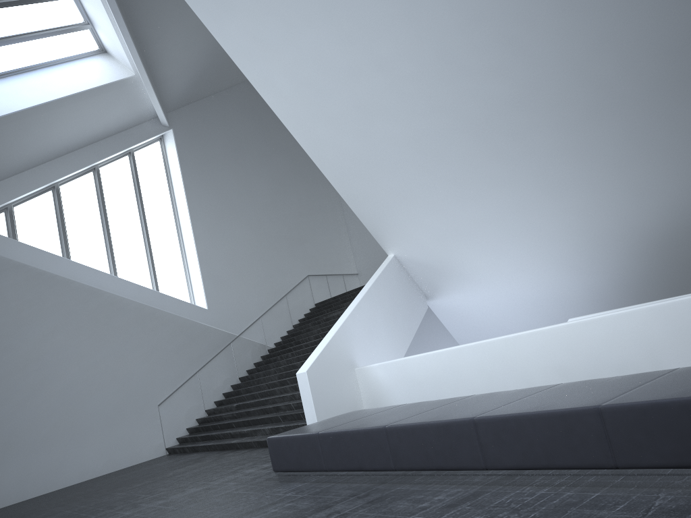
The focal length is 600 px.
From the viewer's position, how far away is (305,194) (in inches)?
934

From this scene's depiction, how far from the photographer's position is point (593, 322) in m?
8.16

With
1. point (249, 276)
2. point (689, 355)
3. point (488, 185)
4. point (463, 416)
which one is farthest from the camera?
point (249, 276)

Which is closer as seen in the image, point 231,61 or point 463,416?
point 463,416

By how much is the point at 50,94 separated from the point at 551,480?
1353 cm

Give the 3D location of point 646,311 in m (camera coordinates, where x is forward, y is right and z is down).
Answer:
(7.60, 3.83, 0.67)

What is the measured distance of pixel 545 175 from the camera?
1059 centimetres

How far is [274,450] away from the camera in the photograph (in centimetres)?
750

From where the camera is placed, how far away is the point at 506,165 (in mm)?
10840

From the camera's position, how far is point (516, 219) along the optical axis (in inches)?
478

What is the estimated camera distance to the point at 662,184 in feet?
31.4

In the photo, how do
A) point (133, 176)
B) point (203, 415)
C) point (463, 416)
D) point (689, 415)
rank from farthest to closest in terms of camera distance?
point (133, 176) > point (203, 415) > point (463, 416) > point (689, 415)

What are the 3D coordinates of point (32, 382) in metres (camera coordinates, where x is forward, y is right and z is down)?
(13.28, -6.94, 2.73)

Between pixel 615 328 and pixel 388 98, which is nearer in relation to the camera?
pixel 615 328

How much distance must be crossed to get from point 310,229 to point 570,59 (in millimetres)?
15778

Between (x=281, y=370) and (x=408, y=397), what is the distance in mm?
6097

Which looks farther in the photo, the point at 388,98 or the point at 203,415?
the point at 203,415

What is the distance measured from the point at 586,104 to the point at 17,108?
11416mm

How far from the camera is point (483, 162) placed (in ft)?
36.2

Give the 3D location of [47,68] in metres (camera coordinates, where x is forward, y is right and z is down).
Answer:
(14.24, -7.09, -4.54)

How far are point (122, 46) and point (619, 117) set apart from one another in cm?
1144

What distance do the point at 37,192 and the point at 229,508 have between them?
11.6 meters

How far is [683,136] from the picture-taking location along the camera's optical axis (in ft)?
28.2
